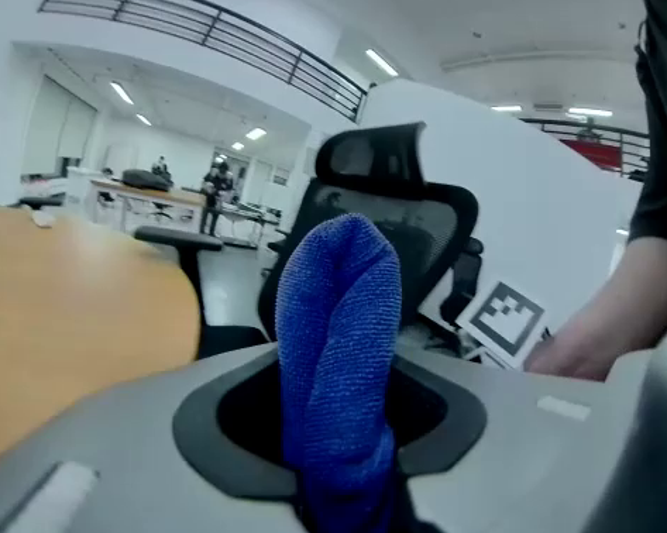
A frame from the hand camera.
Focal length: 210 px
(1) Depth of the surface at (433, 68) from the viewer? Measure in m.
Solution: 4.04
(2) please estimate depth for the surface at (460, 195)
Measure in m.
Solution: 0.33
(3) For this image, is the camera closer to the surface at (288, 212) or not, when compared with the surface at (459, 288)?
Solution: No.
